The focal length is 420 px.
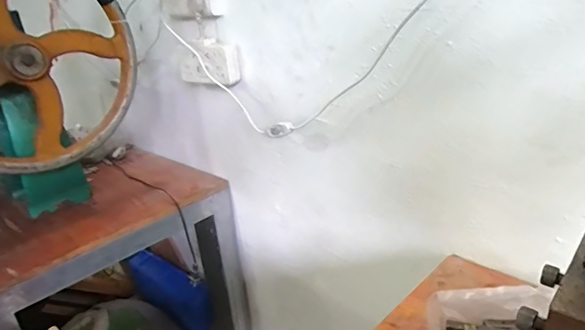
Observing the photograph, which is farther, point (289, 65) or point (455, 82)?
point (289, 65)

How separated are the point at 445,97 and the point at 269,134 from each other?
27.3cm

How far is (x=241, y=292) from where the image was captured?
107.1 centimetres

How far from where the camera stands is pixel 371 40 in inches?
23.38

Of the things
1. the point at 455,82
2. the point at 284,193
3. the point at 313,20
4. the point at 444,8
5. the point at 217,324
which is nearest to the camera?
the point at 444,8

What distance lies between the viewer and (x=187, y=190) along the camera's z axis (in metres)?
0.897

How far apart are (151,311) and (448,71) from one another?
41.16 inches

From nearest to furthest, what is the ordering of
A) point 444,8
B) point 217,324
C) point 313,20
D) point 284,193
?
point 444,8 → point 313,20 → point 284,193 → point 217,324

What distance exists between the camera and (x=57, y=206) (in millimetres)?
839

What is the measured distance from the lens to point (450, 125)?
2.027 ft

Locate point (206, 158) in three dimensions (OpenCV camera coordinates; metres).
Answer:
(-0.217, -0.015, 1.058)

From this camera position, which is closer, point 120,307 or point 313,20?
point 313,20

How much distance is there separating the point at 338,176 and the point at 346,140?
0.277 ft

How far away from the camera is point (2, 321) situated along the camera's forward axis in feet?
2.208

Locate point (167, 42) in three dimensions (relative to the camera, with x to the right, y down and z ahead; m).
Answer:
(-0.258, -0.252, 0.866)

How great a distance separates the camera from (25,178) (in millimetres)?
870

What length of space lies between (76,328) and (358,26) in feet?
3.543

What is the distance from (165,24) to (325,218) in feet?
1.587

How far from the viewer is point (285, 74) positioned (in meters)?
0.701

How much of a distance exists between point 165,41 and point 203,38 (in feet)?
0.347

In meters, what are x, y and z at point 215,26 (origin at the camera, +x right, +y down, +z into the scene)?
(-0.148, -0.265, 0.807)

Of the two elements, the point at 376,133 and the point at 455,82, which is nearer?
the point at 455,82

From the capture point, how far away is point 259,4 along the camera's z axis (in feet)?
2.334
